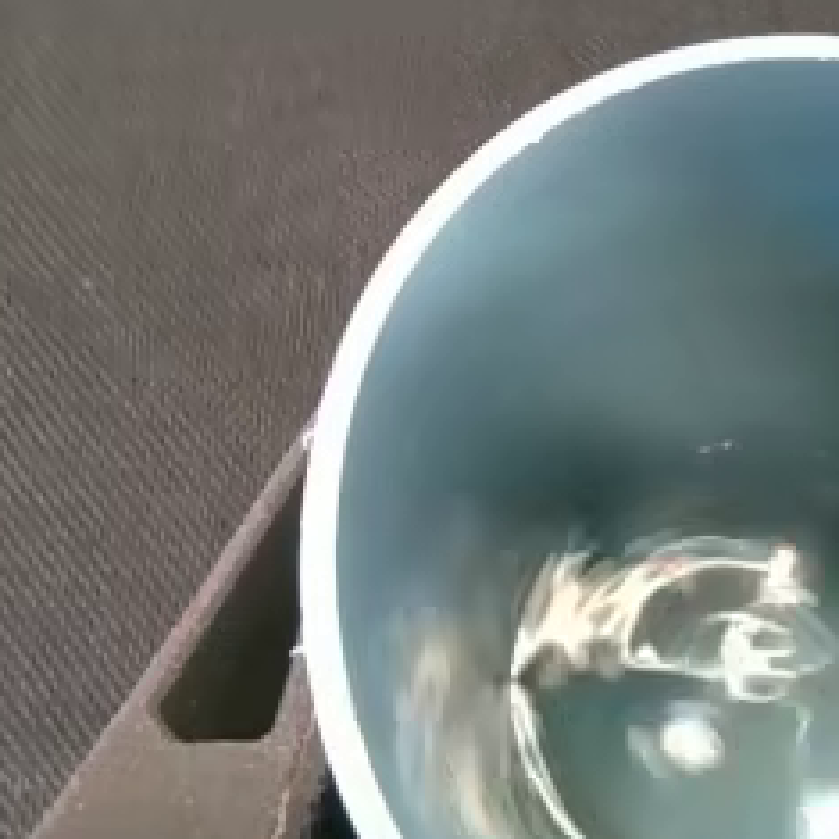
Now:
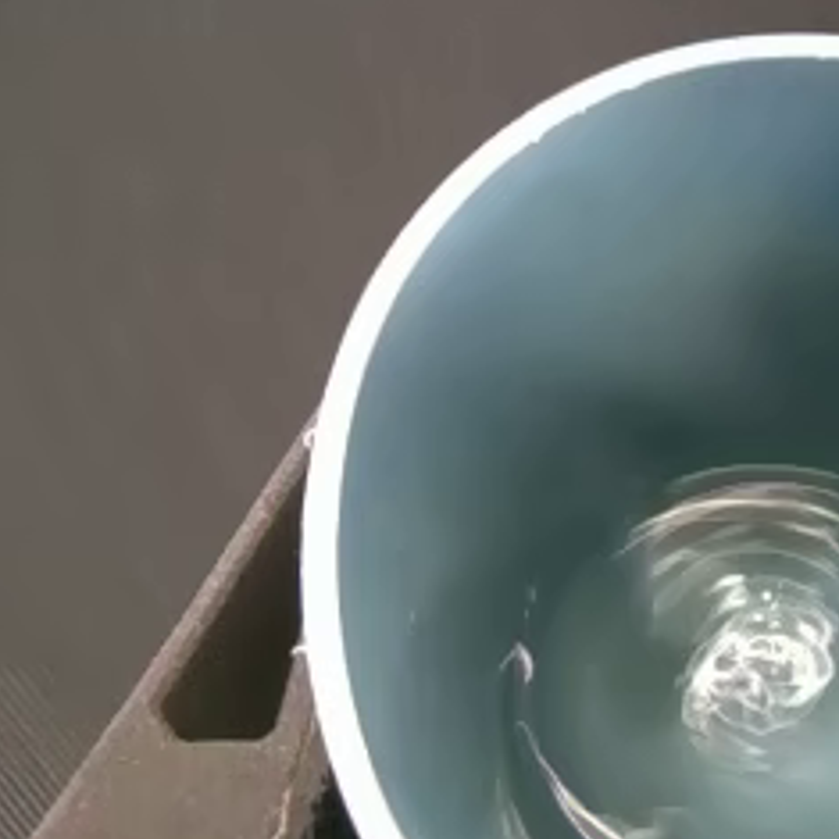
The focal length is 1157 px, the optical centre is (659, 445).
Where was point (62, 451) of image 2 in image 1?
out of view
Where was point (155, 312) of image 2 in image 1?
out of view
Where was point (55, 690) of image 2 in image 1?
out of view
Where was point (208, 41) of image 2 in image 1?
out of view
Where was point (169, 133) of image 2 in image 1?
out of view
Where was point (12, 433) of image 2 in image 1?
out of view
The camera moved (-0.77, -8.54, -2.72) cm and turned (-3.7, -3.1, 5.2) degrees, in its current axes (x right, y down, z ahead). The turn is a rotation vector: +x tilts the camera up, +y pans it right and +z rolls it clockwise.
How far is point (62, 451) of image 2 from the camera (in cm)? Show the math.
Same point in image 1: out of view, so can't triangulate
Depth by eye ≈ 24.6 cm
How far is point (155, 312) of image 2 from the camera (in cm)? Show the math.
Same point in image 1: out of view, so can't triangulate
Depth by eye ≈ 25.4 cm
